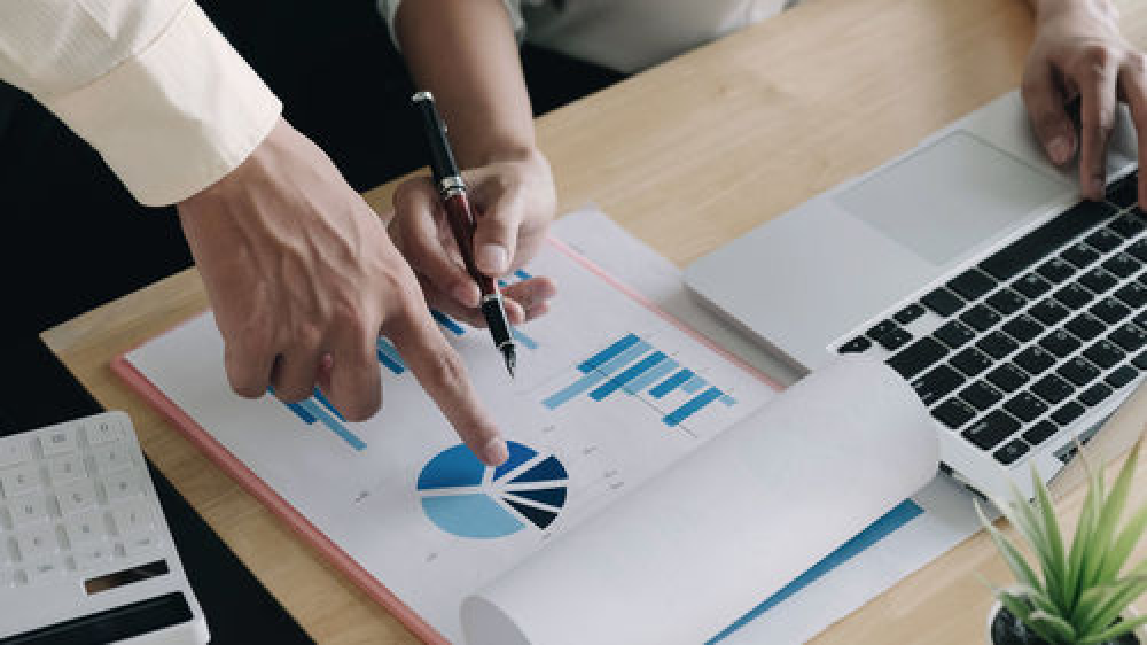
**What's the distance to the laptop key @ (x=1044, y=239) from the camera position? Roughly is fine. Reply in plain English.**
I'd say 41 inches.

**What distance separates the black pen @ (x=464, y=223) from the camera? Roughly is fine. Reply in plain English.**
Approximately 40 inches.

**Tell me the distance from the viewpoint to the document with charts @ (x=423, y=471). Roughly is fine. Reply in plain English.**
Somewhere near 37 inches.

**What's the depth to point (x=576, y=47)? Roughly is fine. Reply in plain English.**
It's roughly 53 inches from the lens.

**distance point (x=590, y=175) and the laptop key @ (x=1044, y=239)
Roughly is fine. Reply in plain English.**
Roughly 9 inches.

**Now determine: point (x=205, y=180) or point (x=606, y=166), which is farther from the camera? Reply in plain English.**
That's point (x=606, y=166).

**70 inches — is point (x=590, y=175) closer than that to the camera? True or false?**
True.

